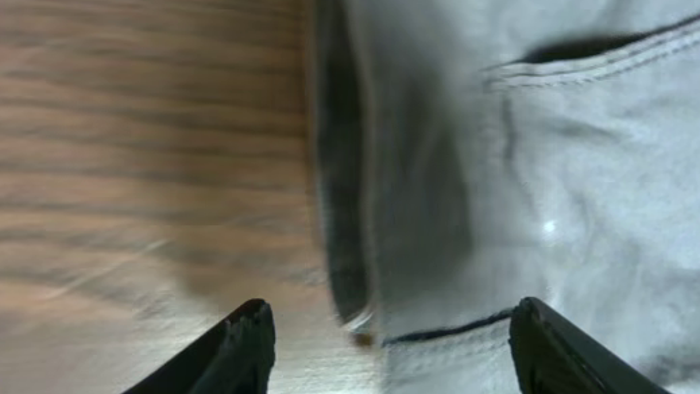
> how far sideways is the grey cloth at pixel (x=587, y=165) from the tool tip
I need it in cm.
Right by 8 cm
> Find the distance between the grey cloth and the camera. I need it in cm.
Approximately 19 cm
